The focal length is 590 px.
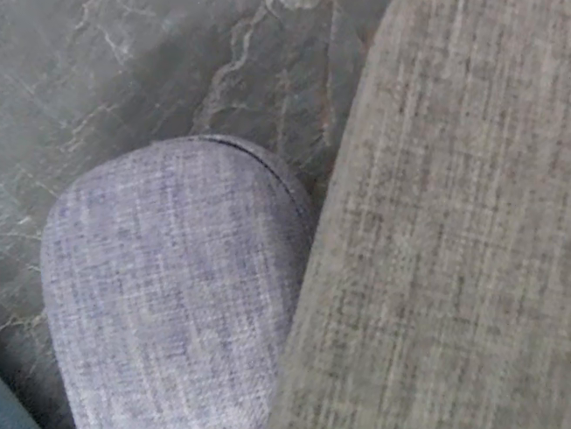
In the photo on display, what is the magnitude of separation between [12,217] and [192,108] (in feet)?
0.210

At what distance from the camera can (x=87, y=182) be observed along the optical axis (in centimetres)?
13.6

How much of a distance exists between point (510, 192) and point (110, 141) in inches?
4.53

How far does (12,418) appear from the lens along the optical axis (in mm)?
185

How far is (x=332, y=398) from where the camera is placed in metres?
0.093

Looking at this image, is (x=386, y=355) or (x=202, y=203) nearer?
(x=386, y=355)

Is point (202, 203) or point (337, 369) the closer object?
point (337, 369)

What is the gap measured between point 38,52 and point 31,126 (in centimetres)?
1.8

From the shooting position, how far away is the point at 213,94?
15.4 cm

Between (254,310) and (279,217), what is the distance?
1.8cm

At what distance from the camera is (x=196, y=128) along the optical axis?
0.519 feet

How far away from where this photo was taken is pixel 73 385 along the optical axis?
5.70 inches

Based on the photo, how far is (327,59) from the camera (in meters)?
0.141

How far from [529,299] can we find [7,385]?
0.169 metres

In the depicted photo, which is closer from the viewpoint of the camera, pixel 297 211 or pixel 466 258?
pixel 466 258

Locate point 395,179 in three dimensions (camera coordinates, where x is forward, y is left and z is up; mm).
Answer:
(89, -17, 5)

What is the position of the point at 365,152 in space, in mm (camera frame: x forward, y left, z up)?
(92, -13, 9)

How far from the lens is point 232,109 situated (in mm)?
153

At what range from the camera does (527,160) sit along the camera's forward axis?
85 mm

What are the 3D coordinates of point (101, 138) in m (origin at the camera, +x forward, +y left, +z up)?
(0.170, 0.045, 0.019)
